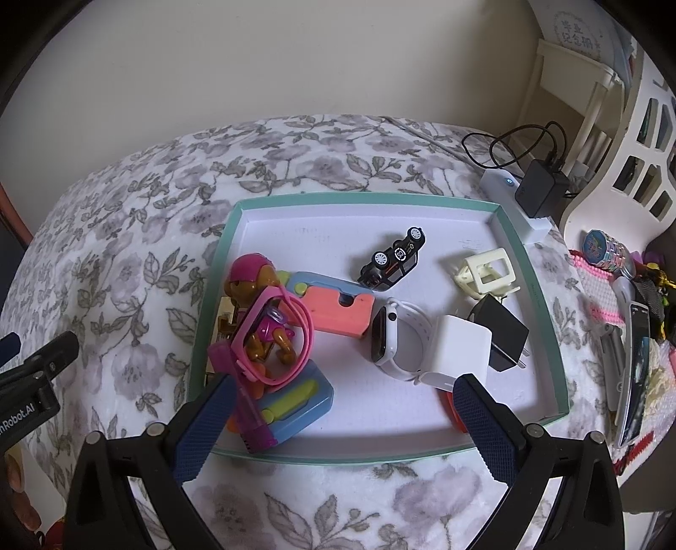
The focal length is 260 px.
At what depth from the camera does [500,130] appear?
424mm

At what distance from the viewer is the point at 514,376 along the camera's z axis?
0.18 metres

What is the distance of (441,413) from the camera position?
6.77 inches

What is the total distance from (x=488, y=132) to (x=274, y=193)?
1.666 feet

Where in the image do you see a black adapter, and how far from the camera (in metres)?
(541, 186), 0.206 metres

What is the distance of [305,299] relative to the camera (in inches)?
7.68

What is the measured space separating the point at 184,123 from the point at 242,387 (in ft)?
1.93

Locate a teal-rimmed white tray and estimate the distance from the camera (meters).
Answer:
(545, 322), 0.182 meters

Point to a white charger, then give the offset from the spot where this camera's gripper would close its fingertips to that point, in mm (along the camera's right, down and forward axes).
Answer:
(463, 343), offset (74, -8, 20)

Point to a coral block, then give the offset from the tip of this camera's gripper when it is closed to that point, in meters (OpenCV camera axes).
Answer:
(338, 309), offset (-0.004, -0.028, 0.061)

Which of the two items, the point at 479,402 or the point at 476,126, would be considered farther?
the point at 476,126

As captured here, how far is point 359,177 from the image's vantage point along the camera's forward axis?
0.992ft

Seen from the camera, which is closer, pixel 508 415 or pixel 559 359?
pixel 508 415

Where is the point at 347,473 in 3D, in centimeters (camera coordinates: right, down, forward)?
(0.3, 12.3, 15.4)

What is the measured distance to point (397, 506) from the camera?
0.458 ft

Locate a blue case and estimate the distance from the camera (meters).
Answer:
(296,406), 0.161 meters

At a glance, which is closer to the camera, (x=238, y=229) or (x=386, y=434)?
(x=386, y=434)

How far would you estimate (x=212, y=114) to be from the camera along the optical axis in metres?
0.40

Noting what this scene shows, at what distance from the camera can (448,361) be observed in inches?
5.67

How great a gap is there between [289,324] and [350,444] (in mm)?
100

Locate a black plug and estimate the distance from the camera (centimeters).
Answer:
(503, 334), 17.1 centimeters

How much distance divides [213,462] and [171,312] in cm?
14.6

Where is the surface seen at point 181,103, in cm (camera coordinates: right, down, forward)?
(-35.2, -42.6, 36.2)
